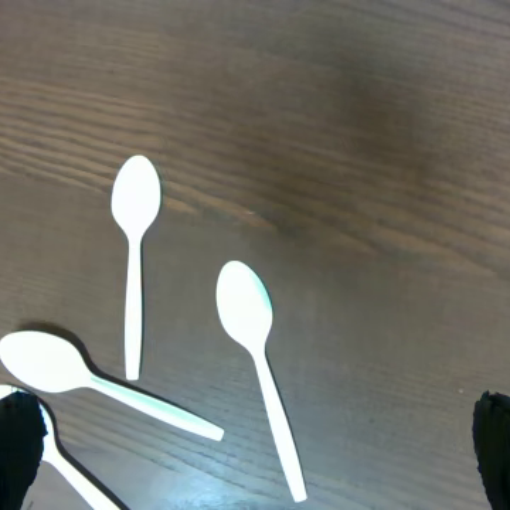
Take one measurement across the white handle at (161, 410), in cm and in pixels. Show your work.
True size ≈ 10.0 cm
Edge pixels: (92, 383), (222, 435)
Size in the image = √((222 − 92)² + (435 − 383)²) = 140 px
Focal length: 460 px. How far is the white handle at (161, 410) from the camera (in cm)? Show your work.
Depth = focal length × true size / size in the image = 460 × 10.0 / 140 = 32.9 cm
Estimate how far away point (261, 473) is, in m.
0.311
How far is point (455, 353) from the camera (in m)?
0.319
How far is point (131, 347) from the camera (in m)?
0.332
